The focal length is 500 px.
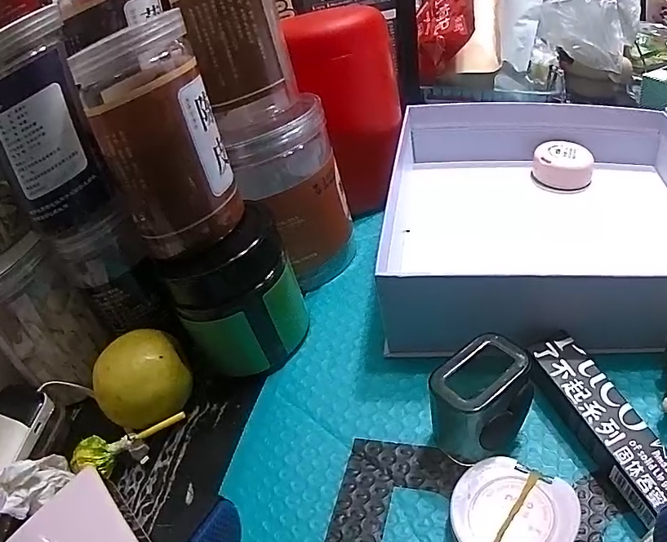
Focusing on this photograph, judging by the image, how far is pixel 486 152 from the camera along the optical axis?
41.0 cm

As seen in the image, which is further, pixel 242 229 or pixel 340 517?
pixel 242 229

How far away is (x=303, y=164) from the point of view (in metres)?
0.294

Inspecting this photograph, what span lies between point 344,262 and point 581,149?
21.6cm

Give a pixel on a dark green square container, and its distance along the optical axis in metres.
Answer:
(480,398), 0.189 metres

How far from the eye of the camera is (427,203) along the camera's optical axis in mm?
378

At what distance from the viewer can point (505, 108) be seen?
0.384 meters

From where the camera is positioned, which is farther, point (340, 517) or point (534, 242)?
point (534, 242)

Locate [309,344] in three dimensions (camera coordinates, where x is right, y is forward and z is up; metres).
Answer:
(-0.014, 0.295, -0.043)

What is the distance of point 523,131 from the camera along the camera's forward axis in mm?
391

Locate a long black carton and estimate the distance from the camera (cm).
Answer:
(609, 423), 18.9 cm

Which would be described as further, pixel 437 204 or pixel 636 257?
pixel 437 204

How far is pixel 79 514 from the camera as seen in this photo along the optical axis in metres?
0.205

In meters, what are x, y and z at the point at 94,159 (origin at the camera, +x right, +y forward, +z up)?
(-0.132, 0.248, 0.064)

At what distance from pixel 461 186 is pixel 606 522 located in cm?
28.1

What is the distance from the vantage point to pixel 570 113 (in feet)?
1.219

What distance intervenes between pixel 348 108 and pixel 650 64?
39.4 cm

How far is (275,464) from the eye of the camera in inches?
9.27

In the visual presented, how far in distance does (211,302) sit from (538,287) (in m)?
0.162

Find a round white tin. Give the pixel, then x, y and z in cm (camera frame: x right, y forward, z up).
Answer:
(515, 524), at (7.0, 17.2, -10.1)
